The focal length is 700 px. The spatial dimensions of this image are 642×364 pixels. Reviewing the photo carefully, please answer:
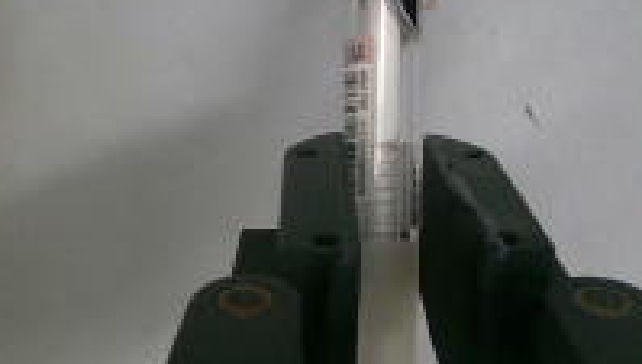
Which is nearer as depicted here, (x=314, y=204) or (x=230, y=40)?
(x=314, y=204)

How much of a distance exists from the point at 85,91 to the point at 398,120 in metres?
0.060

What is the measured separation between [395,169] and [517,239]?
2.2cm

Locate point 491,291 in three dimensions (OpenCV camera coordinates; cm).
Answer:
(1.9, 1.2, 7.5)

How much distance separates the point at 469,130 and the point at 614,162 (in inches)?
1.42

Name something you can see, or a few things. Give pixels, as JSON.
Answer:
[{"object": "clear pen", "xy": [385, 149]}]

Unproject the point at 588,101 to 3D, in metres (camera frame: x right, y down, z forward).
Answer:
(0.058, -0.018, 0.151)

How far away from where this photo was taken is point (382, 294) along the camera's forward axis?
92 mm

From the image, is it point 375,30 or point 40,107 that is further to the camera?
point 40,107

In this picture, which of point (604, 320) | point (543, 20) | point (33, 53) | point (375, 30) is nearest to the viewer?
point (604, 320)

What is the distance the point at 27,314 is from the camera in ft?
0.393

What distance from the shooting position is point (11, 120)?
0.393ft

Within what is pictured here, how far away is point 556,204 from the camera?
148mm

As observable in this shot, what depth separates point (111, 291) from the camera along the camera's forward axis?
124 millimetres

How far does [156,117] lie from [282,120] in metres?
0.023

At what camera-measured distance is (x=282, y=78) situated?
0.435 feet

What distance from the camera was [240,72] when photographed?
0.131 m

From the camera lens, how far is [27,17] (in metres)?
0.121
